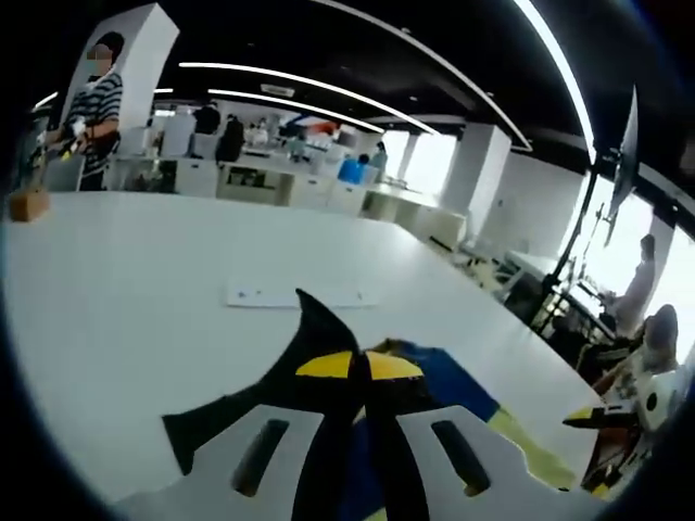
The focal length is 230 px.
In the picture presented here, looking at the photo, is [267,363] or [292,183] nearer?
[267,363]

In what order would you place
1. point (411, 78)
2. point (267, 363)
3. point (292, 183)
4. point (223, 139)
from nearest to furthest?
point (267, 363) → point (223, 139) → point (292, 183) → point (411, 78)

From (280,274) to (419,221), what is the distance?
9.239 ft

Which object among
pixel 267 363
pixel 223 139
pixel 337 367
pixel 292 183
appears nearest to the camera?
pixel 337 367

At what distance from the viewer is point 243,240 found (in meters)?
0.522

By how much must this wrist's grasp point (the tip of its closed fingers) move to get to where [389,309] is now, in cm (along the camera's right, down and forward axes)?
(6.6, 5.6, 31.7)

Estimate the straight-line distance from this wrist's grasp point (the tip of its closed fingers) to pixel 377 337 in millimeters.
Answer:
253

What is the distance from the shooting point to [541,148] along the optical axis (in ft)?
9.735

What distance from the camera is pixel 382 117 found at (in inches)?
207.74

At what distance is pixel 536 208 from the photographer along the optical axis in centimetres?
320.3

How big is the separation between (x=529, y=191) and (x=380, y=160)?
2.951 m

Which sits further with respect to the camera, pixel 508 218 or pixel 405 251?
pixel 508 218

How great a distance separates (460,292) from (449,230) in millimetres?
2821

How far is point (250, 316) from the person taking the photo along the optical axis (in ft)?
1.031

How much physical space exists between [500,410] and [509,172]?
486.8 cm

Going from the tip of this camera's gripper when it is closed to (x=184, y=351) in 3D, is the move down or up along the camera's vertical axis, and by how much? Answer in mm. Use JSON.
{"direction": "down", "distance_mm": 70}

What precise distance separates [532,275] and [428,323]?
1818 mm

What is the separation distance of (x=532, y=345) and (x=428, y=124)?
559.1cm

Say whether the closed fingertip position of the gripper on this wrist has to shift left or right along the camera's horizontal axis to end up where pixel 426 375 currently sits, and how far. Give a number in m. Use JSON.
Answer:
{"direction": "right", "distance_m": 0.105}

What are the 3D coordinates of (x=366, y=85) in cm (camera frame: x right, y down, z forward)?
(18.3, -337.1, 363.8)

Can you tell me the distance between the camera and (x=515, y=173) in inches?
140.78

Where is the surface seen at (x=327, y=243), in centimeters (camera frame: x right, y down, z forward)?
(-8.5, -3.4, 65.3)

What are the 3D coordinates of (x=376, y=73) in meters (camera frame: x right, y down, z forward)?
(0.323, -3.100, 2.996)

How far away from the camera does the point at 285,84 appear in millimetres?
4067

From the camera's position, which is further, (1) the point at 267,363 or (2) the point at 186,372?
(1) the point at 267,363

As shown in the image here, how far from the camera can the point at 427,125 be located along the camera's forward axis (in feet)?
15.493

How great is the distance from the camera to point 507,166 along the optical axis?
371.1cm
